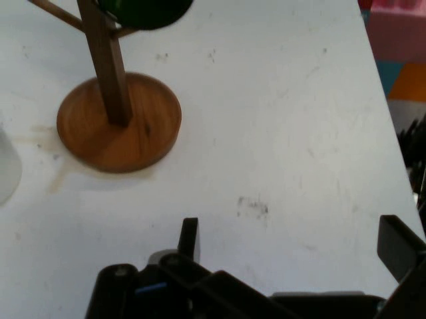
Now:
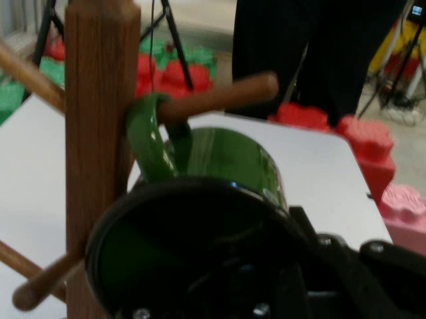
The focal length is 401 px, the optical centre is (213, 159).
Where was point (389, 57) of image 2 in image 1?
out of view
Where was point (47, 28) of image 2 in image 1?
out of view
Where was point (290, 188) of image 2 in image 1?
out of view
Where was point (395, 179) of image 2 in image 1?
out of view
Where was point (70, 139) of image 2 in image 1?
out of view
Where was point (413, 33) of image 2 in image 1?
out of view
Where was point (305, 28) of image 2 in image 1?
out of view
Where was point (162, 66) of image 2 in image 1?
out of view
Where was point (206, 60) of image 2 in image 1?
out of view
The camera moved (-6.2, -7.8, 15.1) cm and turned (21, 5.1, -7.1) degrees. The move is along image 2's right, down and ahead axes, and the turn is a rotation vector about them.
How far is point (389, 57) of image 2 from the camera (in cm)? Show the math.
Match in image 1: out of view, so can't triangulate
Depth ≈ 300.2 cm
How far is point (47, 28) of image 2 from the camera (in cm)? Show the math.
Match in image 1: out of view, so can't triangulate
Depth ≈ 77.8 cm
